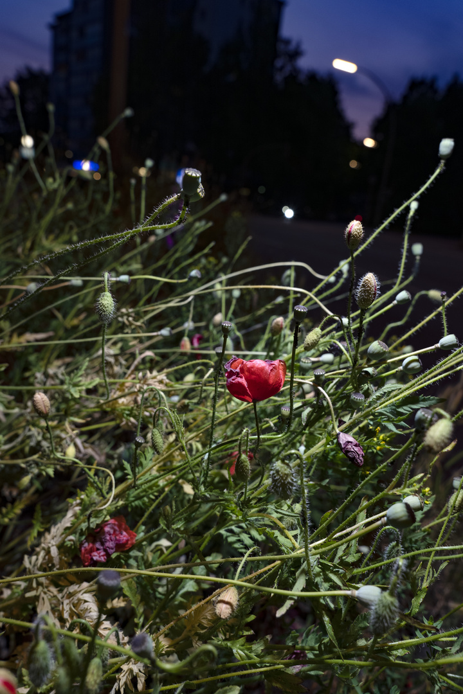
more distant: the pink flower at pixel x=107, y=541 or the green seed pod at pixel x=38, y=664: The pink flower
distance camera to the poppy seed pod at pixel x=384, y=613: 11.6 in
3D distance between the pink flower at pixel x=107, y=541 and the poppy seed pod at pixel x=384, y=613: 9.3 in
